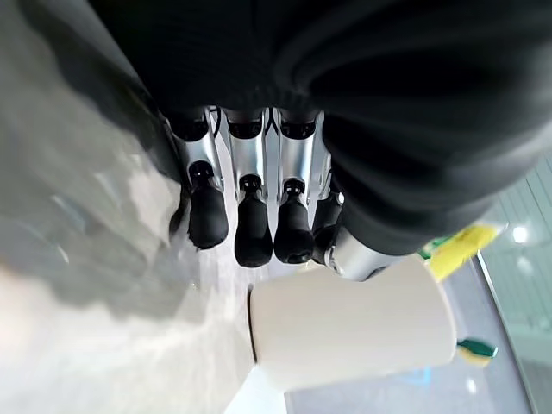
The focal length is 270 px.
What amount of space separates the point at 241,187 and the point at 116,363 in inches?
3.70

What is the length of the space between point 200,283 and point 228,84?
0.10m

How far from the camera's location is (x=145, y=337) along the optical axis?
8.3 cm

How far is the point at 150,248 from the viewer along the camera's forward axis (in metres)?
0.10

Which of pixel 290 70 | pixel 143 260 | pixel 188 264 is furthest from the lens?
pixel 188 264

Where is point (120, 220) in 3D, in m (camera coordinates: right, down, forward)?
(-0.049, -0.001, 0.081)

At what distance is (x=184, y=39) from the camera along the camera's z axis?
61mm

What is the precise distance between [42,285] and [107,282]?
1.9 cm

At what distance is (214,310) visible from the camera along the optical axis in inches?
6.30

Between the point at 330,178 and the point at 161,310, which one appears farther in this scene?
the point at 330,178

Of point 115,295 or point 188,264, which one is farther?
point 188,264

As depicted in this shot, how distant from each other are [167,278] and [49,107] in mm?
66

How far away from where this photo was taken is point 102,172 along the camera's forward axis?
0.08 metres

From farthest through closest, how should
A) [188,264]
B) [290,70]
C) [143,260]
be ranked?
[188,264]
[143,260]
[290,70]

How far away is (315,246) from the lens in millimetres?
126

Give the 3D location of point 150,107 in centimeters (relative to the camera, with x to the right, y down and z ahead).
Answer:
(-5.7, -5.1, 11.6)

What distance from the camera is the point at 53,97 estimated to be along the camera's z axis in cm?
6.3

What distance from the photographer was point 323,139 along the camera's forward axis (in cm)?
7.4

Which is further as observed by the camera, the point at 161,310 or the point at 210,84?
the point at 161,310

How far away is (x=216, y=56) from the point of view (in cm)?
6.4

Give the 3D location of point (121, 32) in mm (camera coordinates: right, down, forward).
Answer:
(-38, -46, 63)

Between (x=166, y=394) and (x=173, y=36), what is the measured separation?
0.10m

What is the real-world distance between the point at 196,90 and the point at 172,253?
6.7 centimetres
